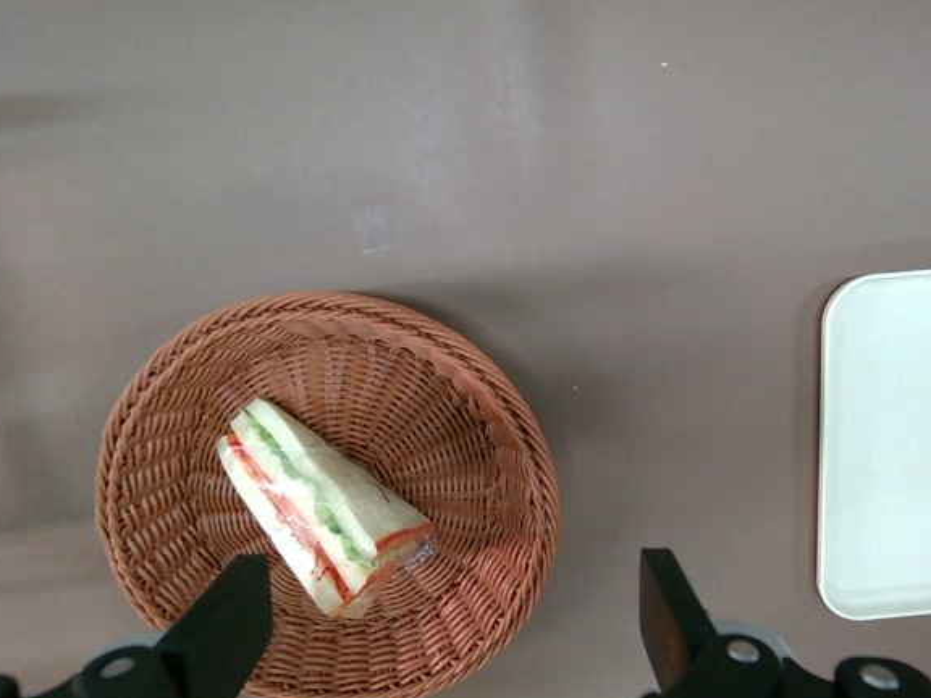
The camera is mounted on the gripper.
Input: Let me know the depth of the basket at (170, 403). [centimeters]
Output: 40.4 centimeters.
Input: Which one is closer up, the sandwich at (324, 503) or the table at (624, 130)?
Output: The sandwich is in front.
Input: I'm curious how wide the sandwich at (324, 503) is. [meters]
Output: Roughly 0.068 meters.
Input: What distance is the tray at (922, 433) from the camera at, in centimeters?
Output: That's 45.6 centimeters.
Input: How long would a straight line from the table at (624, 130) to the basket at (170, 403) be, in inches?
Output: They're about 13.7 inches apart.
